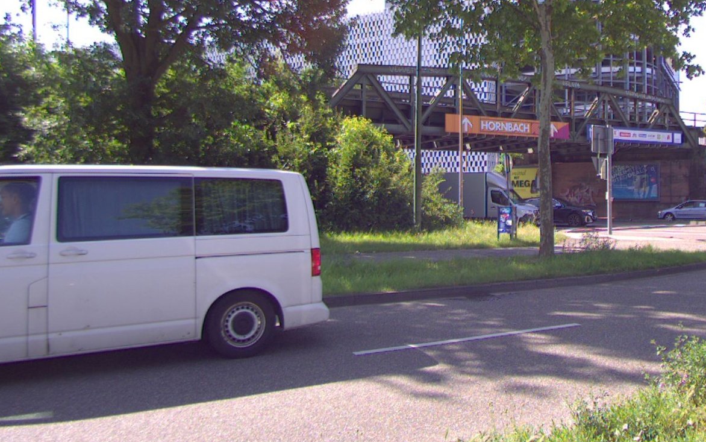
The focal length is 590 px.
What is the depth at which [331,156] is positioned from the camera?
23.2 meters

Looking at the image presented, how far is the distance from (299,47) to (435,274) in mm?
9954

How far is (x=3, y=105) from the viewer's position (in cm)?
2311

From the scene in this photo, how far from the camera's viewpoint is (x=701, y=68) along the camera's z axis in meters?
14.0

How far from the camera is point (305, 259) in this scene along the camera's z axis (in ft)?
21.0

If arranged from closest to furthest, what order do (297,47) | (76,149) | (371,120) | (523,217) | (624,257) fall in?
(624,257) < (76,149) < (297,47) < (523,217) < (371,120)

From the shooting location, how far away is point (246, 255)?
20.3ft

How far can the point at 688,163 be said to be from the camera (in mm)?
40440

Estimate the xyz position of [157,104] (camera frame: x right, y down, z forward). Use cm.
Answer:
(-679, -400, 2206)

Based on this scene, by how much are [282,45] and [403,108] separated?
15.3 metres

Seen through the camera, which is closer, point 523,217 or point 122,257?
point 122,257

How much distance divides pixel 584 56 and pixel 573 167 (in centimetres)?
3059

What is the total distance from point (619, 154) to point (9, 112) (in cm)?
3986

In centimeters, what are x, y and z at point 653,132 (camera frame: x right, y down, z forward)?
(2109, -589, 3893)

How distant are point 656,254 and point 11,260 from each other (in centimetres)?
1223

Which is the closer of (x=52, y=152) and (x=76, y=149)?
(x=76, y=149)

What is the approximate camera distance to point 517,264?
11.3m

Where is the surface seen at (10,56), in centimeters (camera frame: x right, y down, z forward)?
(-1174, -556, 2238)

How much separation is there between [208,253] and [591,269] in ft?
26.7

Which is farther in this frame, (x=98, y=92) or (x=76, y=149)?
(x=76, y=149)

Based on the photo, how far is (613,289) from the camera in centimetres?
960

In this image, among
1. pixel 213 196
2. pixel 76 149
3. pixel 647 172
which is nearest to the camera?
pixel 213 196

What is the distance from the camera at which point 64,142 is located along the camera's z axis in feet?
63.4
